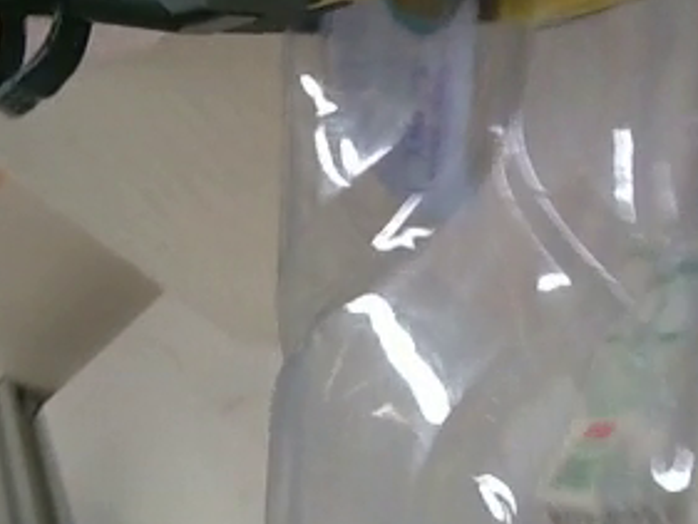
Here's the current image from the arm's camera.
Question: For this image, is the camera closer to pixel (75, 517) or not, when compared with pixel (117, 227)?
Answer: no

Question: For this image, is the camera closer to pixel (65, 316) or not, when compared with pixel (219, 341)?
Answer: no

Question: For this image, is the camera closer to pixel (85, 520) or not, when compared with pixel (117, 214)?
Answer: no

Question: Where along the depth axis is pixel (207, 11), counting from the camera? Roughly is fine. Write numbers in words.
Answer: eleven centimetres

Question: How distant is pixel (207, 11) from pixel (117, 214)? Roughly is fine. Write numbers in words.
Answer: forty centimetres

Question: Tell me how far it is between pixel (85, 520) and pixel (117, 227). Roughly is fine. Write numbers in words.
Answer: nineteen centimetres

